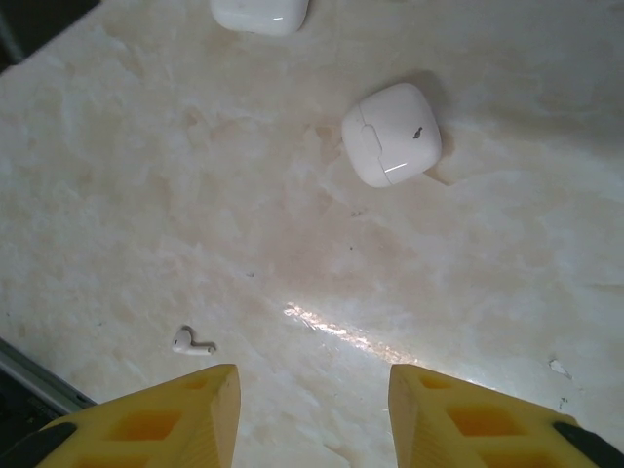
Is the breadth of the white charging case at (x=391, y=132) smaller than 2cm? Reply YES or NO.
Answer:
NO
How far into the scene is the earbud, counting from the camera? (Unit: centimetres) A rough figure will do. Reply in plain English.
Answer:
It's 28cm away.
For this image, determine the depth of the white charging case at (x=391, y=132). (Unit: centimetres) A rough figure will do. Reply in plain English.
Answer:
I'd say 18cm.
